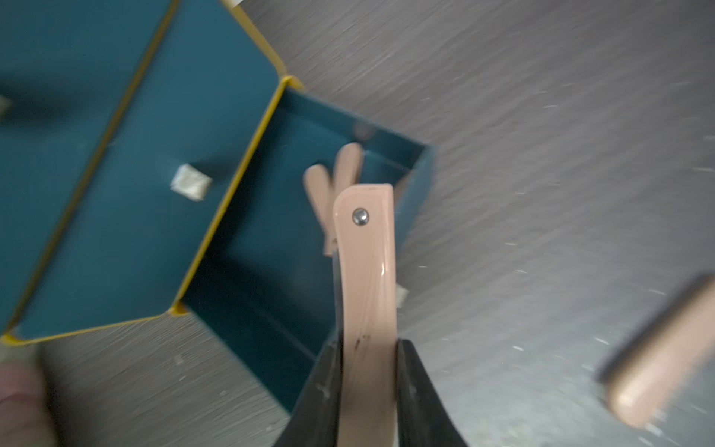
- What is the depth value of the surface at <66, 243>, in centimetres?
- About 11.8 centimetres
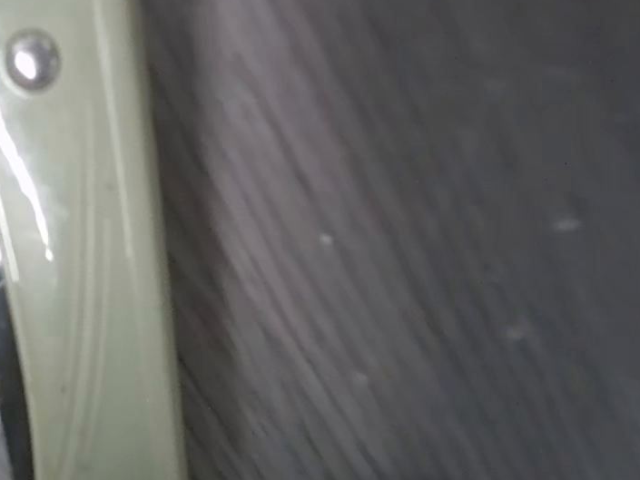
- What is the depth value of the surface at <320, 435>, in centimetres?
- About 10.3 centimetres
